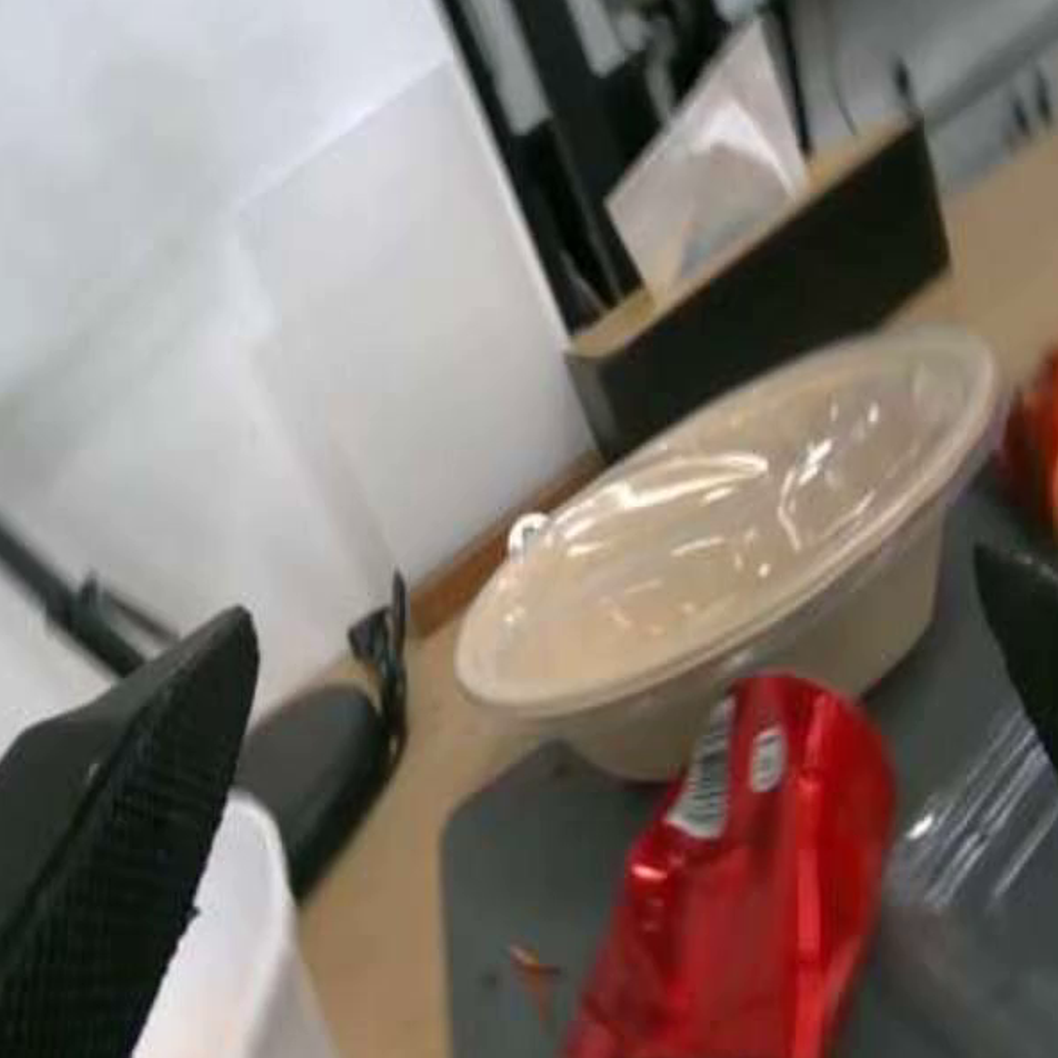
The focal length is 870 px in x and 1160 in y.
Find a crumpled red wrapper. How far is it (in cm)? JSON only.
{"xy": [734, 930], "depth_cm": 22.2}
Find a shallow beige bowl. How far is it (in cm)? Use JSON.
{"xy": [734, 539], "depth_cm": 36.3}
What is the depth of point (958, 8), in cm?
272.9
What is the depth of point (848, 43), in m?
2.69
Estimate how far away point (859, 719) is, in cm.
24.0
